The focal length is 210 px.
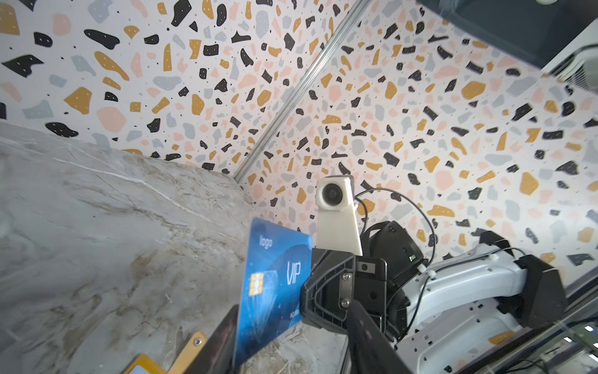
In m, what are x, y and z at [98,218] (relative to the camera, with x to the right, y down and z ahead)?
(-0.334, 0.035, 0.359)

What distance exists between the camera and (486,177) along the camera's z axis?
0.66 m

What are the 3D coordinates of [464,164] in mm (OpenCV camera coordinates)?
(546, -96, 679)

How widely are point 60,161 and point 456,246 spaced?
39.79 inches

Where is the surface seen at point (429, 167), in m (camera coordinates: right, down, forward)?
(0.457, -0.091, 0.714)

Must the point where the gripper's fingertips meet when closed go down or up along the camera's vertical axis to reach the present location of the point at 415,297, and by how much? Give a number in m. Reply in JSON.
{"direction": "down", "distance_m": 0.080}

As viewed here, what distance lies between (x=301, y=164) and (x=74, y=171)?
2.152 ft

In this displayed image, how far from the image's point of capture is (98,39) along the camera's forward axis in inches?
15.79

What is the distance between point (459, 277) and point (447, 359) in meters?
0.17

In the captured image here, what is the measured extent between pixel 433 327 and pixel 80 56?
0.81 m

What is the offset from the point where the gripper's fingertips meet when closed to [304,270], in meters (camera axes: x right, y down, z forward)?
(0.007, -0.003, 0.053)

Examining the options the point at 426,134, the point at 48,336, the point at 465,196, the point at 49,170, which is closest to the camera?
the point at 48,336

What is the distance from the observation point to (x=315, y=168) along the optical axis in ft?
2.80

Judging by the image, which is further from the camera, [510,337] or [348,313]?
[510,337]

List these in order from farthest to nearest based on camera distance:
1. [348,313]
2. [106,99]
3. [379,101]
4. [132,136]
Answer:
[379,101] → [132,136] → [106,99] → [348,313]

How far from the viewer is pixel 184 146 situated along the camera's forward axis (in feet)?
2.23

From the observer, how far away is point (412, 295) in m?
0.29

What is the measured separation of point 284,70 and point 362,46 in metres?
0.32

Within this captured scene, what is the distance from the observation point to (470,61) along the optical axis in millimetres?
692

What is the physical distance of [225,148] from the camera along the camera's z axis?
2.662ft

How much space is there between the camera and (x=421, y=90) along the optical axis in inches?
28.96

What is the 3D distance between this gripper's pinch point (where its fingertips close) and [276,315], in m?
0.02

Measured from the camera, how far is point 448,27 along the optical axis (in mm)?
717

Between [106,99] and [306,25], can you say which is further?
[306,25]

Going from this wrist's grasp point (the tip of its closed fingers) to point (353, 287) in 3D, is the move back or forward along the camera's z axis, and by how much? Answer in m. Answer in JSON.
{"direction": "forward", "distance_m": 0.104}

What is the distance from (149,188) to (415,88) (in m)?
0.87
